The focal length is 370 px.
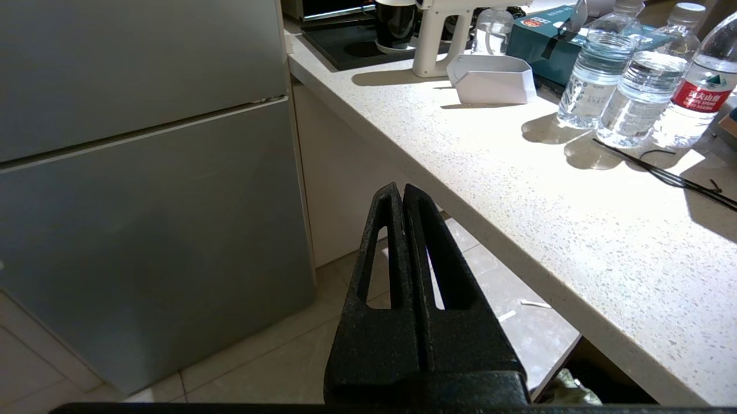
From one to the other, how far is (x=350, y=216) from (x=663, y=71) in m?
0.921

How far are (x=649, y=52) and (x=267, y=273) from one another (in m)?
0.980

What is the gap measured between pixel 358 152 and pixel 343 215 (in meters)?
0.242

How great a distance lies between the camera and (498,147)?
0.575 m

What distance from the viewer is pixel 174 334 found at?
3.374 feet

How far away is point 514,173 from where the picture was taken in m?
0.524

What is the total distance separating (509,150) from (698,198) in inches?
9.82

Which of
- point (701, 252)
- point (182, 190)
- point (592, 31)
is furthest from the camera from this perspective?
point (182, 190)

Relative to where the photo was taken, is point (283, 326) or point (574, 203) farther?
point (283, 326)

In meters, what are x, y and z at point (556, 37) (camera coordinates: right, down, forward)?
(0.351, -0.314, 0.688)

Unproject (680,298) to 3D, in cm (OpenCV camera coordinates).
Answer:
(31.6, 9.3, 37.1)

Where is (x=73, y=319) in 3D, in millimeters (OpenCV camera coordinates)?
(-657, 256, 833)

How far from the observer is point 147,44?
60.7 centimetres

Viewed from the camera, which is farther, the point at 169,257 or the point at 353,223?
the point at 353,223

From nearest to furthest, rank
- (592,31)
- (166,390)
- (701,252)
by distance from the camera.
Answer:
(701,252) < (592,31) < (166,390)

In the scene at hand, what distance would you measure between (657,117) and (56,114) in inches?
36.64

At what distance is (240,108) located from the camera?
76.8cm

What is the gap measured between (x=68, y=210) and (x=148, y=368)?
0.584 m

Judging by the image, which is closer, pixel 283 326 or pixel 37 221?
pixel 37 221

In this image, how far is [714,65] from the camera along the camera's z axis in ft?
1.633

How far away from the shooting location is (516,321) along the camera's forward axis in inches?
50.76

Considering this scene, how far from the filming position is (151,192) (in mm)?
755

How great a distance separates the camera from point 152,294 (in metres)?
0.907
